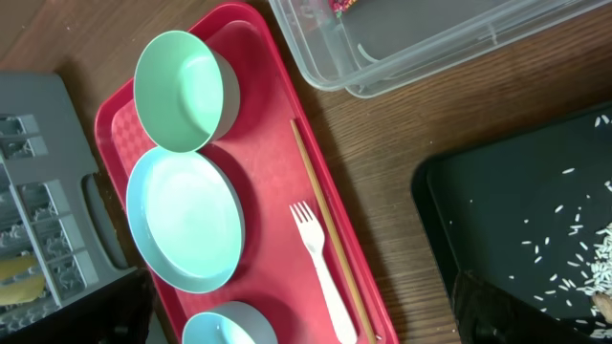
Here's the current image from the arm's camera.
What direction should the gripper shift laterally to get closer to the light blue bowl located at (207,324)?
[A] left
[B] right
A
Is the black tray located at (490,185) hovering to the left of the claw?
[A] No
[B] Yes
A
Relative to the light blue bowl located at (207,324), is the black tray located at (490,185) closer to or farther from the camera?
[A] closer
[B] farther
A
